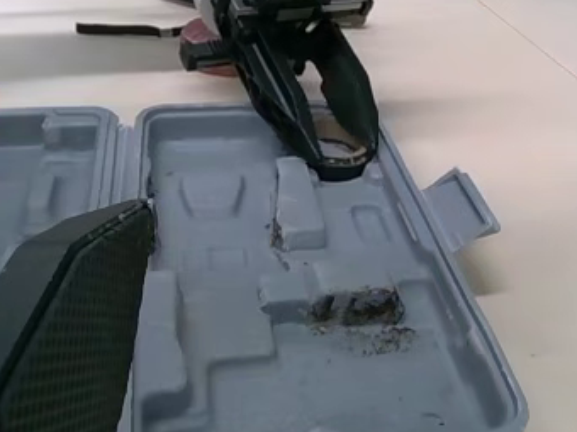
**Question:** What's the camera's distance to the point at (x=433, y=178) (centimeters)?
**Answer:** The depth is 31.6 centimeters.

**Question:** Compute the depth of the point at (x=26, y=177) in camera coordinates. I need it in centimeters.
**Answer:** That's 30.4 centimeters.

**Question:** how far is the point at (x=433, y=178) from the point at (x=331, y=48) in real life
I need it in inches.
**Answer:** Close to 3.3 inches.

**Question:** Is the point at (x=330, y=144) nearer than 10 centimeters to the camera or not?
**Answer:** no

